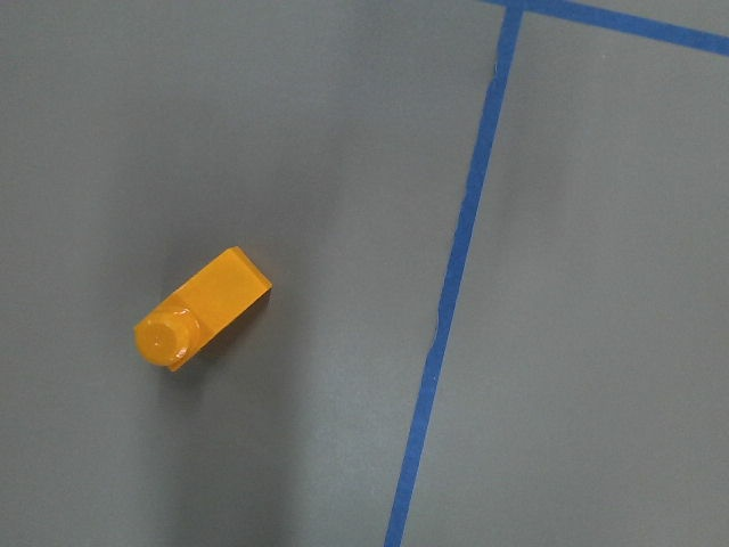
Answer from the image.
### How long is the orange block (inches)? Leave out the unit.
2.9

### Planning a pinch grasp on the orange block: how wide is it (inches)? Leave out the unit.
1.2

